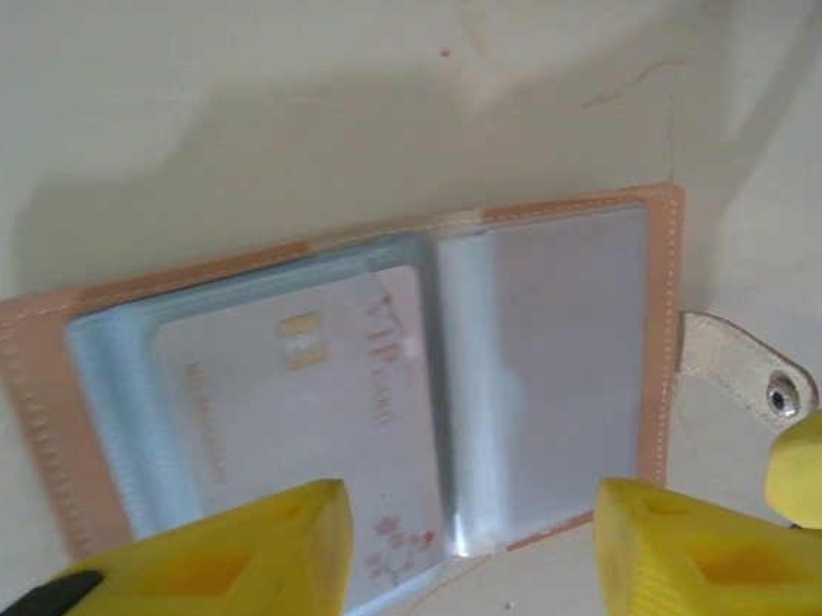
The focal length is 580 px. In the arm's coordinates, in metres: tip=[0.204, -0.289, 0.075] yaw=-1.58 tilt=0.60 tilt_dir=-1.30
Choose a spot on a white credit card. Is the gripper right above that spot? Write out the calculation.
White credit card: pixel (293, 388)
Spot straight below the gripper: (361, 402)
Gap right in the image ≈ -0.014 m
Gap up in the image ≈ 0.008 m
Image right, in the arm's axes = (cos(yaw), sin(yaw)) = (cos(-1.58), sin(-1.58)) = (-0.009, -1.000)
Image up, in the arm's axes = (-sin(yaw), cos(yaw)) = (1.000, -0.009)
Move = gap right × image right + gap up × image up = -0.014 × (-0.009, -1.000) + 0.008 × (1.000, -0.009) = (0.008, 0.014) m
New position = tip + move = (0.204, -0.289) + (0.008, 0.014) = (0.212, -0.275) m
Distance to move = √(0.008² + 0.014²) = 0.016 m
Lined up (within 0.02 m)? 0.016 < 0.02, so yes
